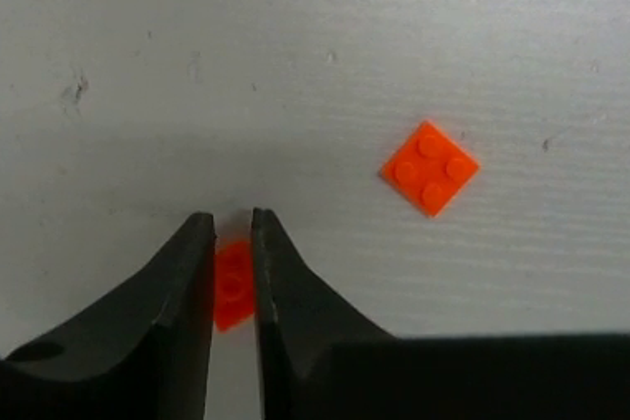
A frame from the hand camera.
Width of the small red lego located at (430,169) greater than 3.3 cm?
A: Yes
B: No
B: No
At what distance from the camera does the small red lego located at (430,169) appear?
A: 25.1 cm
B: 14.7 cm
B: 14.7 cm
